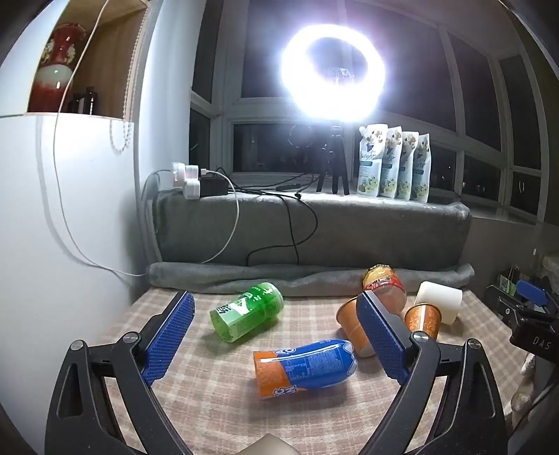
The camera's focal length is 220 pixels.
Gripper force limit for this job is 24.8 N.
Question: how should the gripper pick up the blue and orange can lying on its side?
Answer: Close the fingers across its round body with a gentle squeeze so it doesn't dent or roll away.

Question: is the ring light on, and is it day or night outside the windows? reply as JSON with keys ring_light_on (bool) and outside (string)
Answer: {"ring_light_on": true, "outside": "night"}

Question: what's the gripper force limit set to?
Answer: The gripper force limit is 24.8 N.

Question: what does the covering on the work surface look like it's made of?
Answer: It looks like woven fabric with a checked pattern.

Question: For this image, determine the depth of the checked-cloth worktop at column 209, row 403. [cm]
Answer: 19.8 cm

